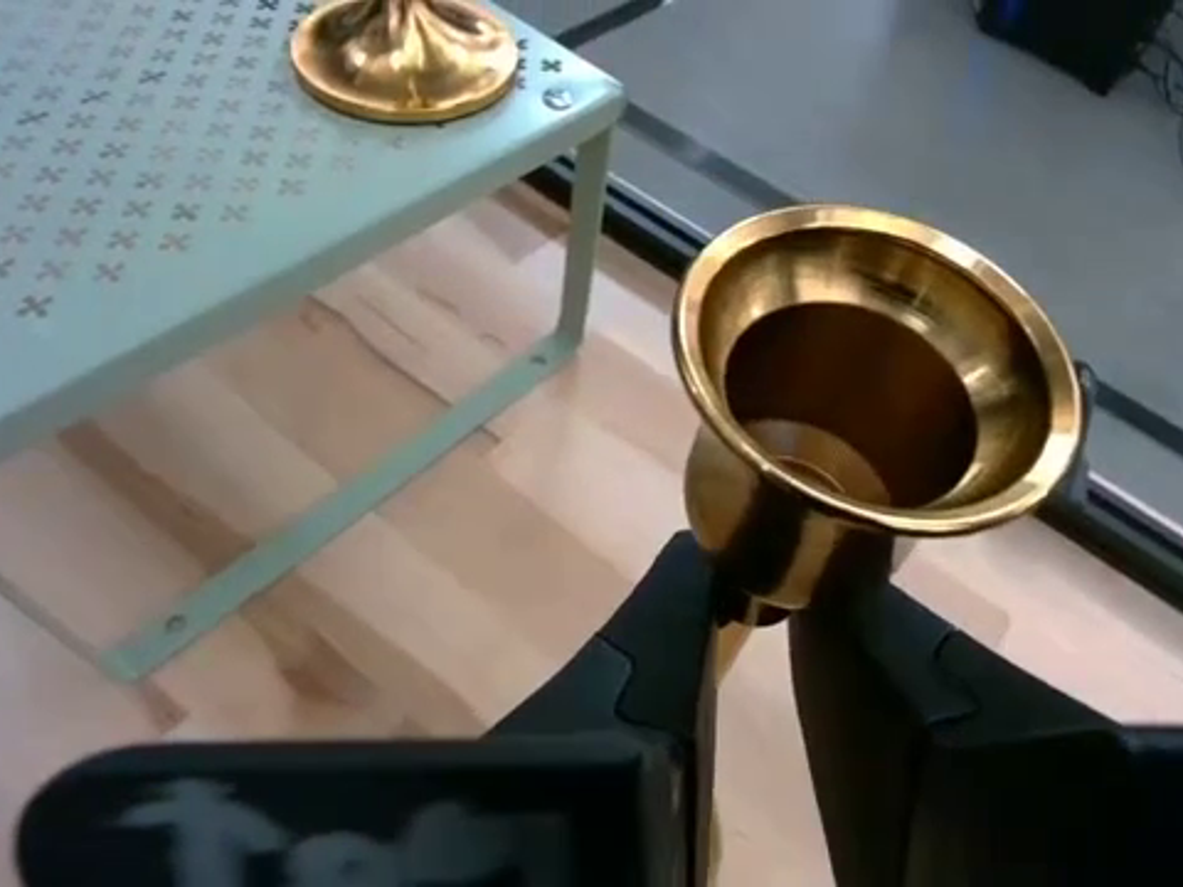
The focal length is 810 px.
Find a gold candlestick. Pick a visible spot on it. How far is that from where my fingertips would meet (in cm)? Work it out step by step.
Where the fingertips would meet: at (767, 577), depth: about 10.9 cm
Gold candlestick: at (400, 60), depth: about 23.5 cm
Forward = object depth - fingertip depth = 23.5 - 10.9 = 12.6 cm
Right of the fingertips: about -9.6 cm
Down from the fingertips: about -13.0 cm
Straight-line distance = sqrt(forward^2 + right^2 + down^2) = sqrt(12.6^2 + (-9.6)^2 + (-13.0)^2) = 20.5 cm
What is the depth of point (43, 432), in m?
0.171
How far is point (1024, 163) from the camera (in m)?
2.108
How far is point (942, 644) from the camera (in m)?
0.073
